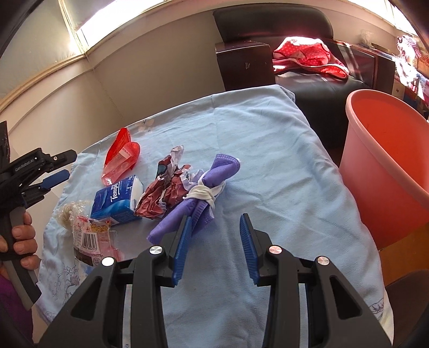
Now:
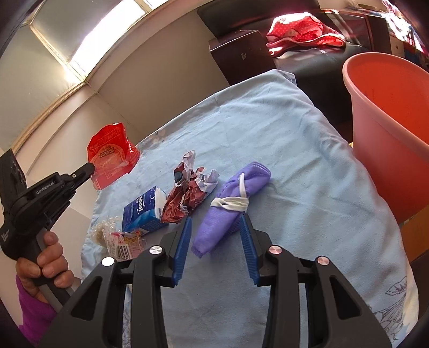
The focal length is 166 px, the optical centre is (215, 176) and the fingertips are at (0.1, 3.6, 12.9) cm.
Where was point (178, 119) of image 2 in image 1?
[170, 112]
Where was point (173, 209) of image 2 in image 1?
[151, 203]
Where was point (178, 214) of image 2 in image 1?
[155, 210]
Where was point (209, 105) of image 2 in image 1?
[204, 104]
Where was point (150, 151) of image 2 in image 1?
[134, 138]
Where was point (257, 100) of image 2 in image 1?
[255, 110]
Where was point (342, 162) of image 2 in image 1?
[333, 185]
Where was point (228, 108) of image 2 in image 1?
[223, 111]
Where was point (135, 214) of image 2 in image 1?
[108, 201]
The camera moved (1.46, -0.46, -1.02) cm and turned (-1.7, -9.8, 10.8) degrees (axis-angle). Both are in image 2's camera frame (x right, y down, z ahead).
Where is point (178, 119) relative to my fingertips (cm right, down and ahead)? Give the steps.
Same point in image 1: (170, 112)
Lens distortion: too large to triangulate
Depth by eye ≈ 32.3 cm
Right of the camera ≈ -7.5 cm
Down from the camera ≈ -11.9 cm
Offset = (right, down, depth) - fingertips = (-7.5, -11.9, 32.3) - (0.1, 3.6, 12.9) = (-7.6, -15.5, 19.4) cm
Between the fingers? no
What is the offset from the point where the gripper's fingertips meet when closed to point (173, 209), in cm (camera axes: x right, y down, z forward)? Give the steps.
Same point in image 1: (151, 203)
Lens distortion: too large to triangulate
Depth by eye ≈ 17.5 cm
Right of the camera = (x - centre x) * depth / focal length = (173 - 215) * 17.5 / 166 = -4.4 cm
Down from the camera = (y - centre y) * depth / focal length = (209 - 176) * 17.5 / 166 = 3.5 cm
Offset = (right, down, depth) - fingertips = (-4.4, 3.5, 17.5) - (0.1, 3.6, 12.9) = (-4.5, -0.1, 4.6) cm
Between the fingers? no
